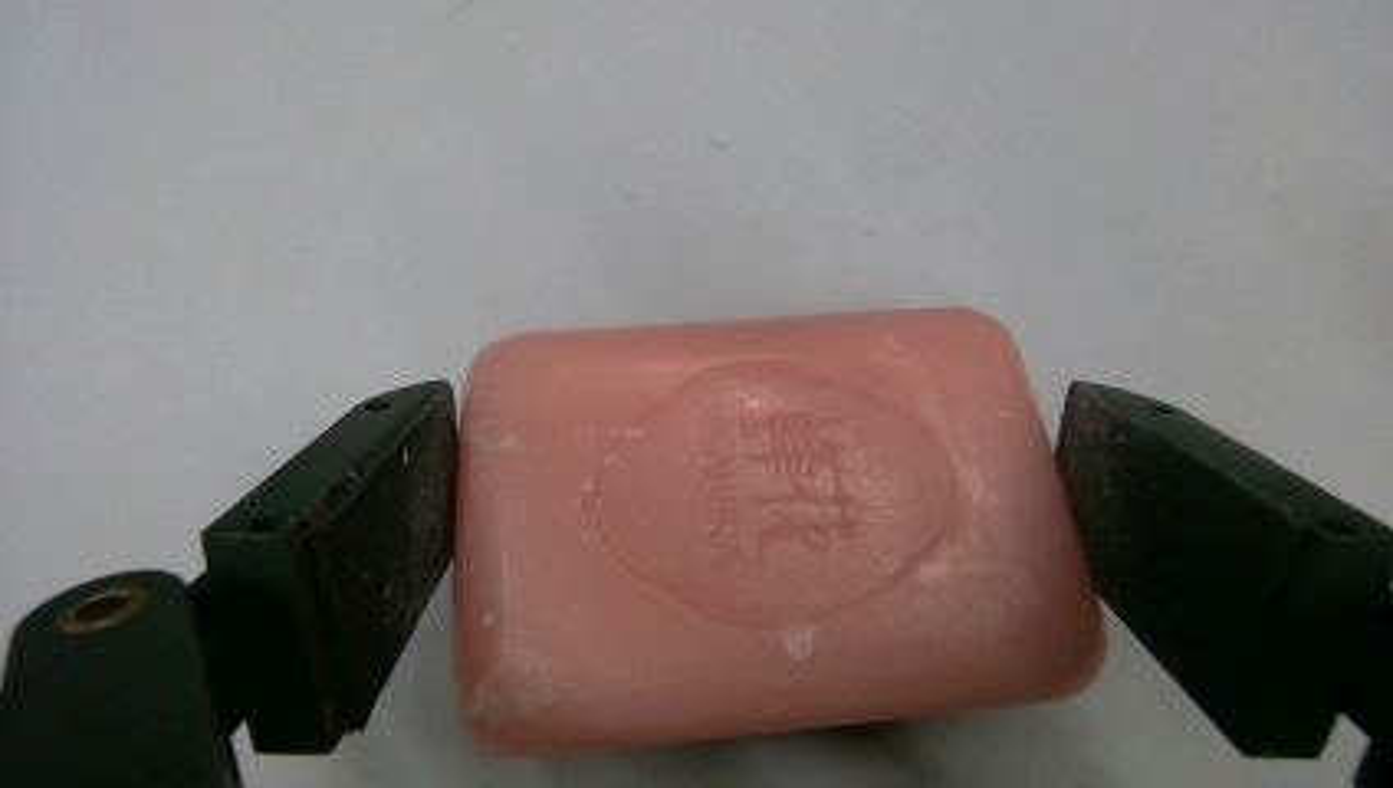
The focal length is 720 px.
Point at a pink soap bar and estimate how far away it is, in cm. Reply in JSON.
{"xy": [770, 553], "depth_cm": 7.5}
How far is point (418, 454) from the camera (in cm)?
8.2
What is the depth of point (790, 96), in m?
0.155
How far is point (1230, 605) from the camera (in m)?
0.068
